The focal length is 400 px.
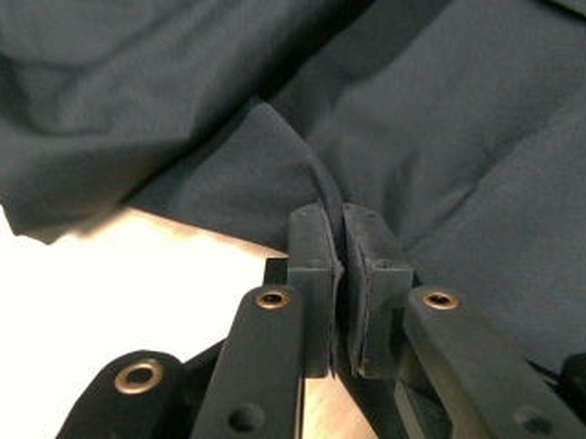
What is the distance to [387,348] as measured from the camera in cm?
8.4

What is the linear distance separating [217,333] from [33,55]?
152 millimetres

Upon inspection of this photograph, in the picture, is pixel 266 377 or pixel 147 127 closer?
pixel 266 377

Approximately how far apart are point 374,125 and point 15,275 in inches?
5.58

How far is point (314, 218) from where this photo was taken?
10.4cm

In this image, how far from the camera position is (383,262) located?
81 mm

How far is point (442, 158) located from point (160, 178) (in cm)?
10.2

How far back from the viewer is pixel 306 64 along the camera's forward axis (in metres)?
0.166

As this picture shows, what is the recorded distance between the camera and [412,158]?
14.1 centimetres

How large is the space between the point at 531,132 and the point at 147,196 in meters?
0.138

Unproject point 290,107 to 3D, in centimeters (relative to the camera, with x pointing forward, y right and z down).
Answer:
(16.3, -0.1, -4.6)

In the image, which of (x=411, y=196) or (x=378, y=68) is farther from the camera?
(x=378, y=68)

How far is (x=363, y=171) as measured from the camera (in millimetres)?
142

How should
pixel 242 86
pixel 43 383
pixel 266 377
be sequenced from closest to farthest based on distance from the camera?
pixel 266 377 → pixel 43 383 → pixel 242 86

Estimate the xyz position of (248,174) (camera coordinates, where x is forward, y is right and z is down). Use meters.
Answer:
(0.136, -0.015, -0.015)

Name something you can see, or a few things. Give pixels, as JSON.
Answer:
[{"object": "dark cloth", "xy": [326, 194]}]

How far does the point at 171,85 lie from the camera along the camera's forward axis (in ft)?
0.499

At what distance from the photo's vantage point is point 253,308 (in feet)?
0.229
